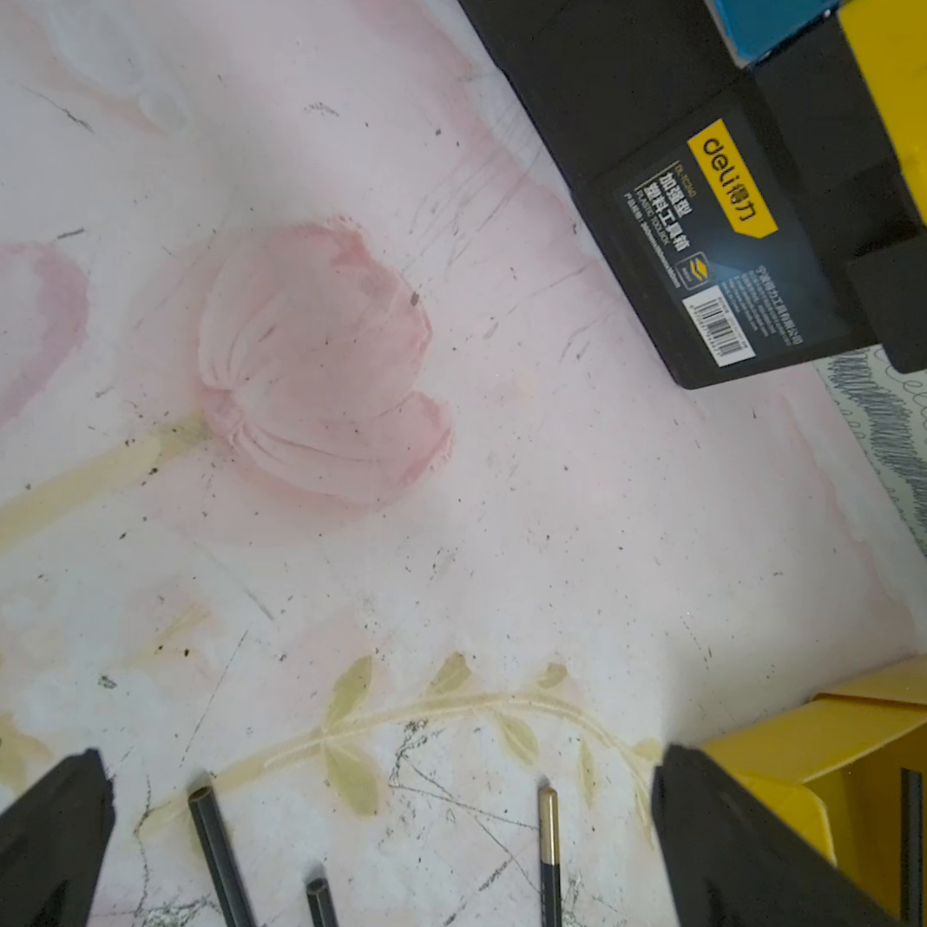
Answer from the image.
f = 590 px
What's the depth of the yellow tag in this frame?
The depth is 264 mm.
In the camera's picture, would you move the gripper up or down to point at the white barcode sticker?
It has to go up to point at the white barcode sticker.
distance from camera to the black pencil seen at [200, 801]?
It's roughly 173 mm from the lens.
